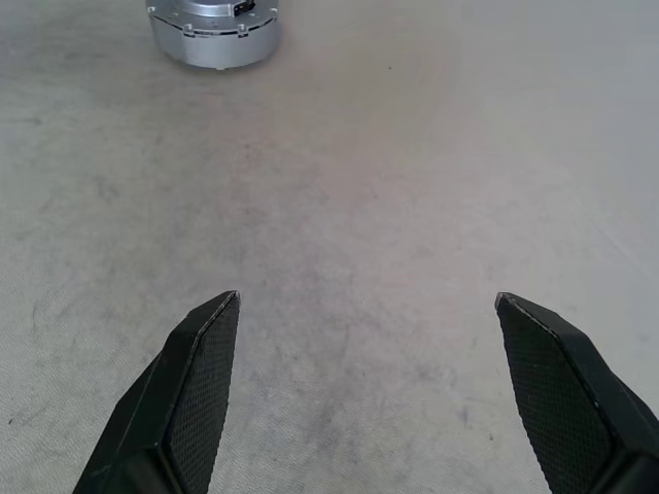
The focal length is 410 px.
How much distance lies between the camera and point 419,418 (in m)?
0.173

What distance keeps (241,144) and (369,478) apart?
0.201 m

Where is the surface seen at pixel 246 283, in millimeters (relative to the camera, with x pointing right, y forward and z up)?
(-38, 205, -19)

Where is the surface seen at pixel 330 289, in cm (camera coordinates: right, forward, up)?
(0.4, 20.7, -2.2)

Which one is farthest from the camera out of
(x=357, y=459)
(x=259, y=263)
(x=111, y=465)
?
(x=259, y=263)

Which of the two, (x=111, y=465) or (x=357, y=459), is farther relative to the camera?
(x=357, y=459)

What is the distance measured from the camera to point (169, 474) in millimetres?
63

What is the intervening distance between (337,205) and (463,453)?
142mm

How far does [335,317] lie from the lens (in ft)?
0.650

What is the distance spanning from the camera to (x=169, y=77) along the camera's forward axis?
30.2 cm

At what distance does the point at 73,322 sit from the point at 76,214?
2.52 inches

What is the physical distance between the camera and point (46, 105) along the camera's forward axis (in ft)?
0.859

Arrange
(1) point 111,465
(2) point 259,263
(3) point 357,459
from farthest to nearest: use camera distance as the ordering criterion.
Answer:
(2) point 259,263, (3) point 357,459, (1) point 111,465

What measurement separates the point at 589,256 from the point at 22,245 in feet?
1.036

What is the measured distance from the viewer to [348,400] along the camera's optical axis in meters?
0.176

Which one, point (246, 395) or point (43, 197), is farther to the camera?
point (43, 197)

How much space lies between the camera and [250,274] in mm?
208

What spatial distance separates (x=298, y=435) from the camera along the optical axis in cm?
16.5

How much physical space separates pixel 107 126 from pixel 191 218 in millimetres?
95

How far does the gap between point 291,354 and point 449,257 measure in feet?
0.342

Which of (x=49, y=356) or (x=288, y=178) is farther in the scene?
(x=288, y=178)

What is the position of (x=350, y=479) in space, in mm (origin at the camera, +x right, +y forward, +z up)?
(11, 157, -91)

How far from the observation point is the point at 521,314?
0.295 feet
